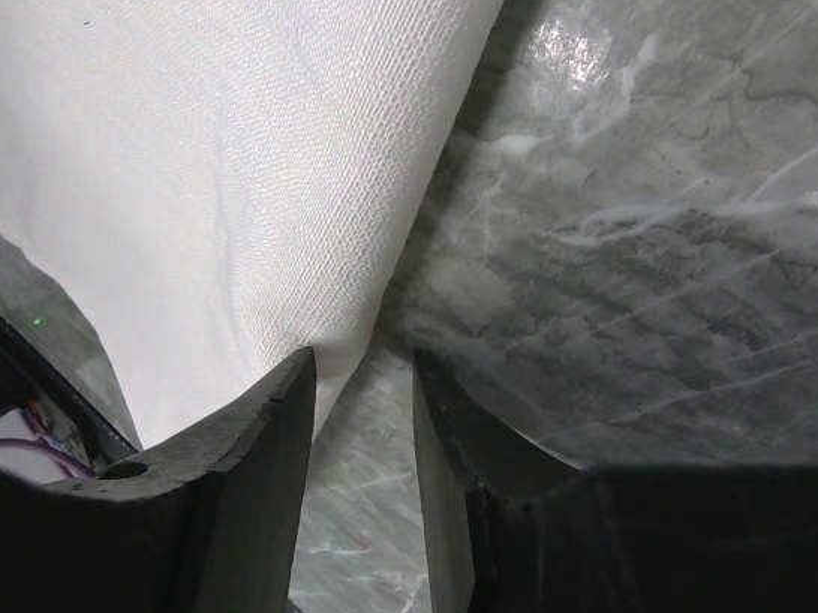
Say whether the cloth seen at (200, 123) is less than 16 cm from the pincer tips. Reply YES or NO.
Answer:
YES
